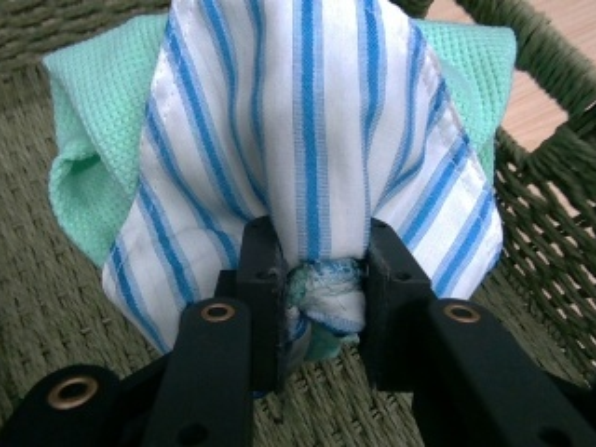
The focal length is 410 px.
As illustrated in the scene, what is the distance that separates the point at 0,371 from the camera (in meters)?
0.19

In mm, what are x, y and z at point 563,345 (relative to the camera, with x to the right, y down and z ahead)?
(139, 64, 217)

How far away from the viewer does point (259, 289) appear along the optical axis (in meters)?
0.08

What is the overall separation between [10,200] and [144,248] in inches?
7.13

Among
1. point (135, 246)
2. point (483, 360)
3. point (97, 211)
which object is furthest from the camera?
point (97, 211)

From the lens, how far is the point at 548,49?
0.476 ft

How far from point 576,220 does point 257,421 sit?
16.8 cm

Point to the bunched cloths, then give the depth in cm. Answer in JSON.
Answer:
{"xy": [304, 140], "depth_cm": 8.6}

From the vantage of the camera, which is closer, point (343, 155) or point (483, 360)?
point (483, 360)

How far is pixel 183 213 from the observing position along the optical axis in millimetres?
111

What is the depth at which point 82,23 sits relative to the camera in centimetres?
26.4

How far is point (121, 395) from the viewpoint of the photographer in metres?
0.06

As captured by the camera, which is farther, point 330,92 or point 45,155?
point 45,155

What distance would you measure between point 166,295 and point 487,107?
0.357 ft

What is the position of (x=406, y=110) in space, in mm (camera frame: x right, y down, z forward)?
(26, -27, 97)

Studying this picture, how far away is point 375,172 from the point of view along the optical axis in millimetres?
95

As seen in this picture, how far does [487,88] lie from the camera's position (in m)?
0.13

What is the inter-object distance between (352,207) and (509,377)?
4.4 cm
